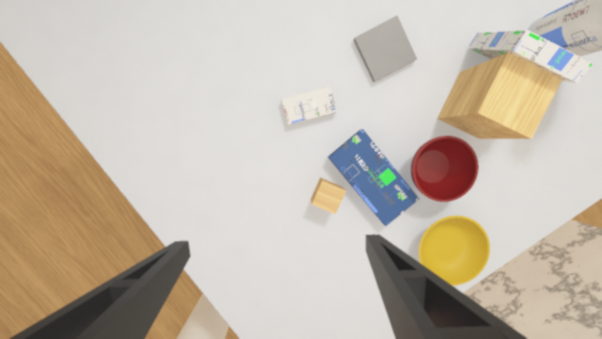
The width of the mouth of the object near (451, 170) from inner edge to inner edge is 3 in.
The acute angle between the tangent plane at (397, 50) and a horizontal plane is 0 deg.
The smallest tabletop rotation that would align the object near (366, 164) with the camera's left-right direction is 50 deg.
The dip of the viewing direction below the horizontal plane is 84 deg.
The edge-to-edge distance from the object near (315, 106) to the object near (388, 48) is 2 in.
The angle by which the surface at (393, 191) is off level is 0 deg.
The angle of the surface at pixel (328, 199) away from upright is 90 deg.
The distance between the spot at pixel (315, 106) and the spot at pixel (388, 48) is 5 in.
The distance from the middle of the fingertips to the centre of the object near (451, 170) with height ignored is 7 in.
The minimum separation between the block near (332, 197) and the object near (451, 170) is 3 in.
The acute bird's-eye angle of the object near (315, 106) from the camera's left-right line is 15 deg.
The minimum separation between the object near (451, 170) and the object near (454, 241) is 1 in.
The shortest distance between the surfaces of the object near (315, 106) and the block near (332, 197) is 3 in.
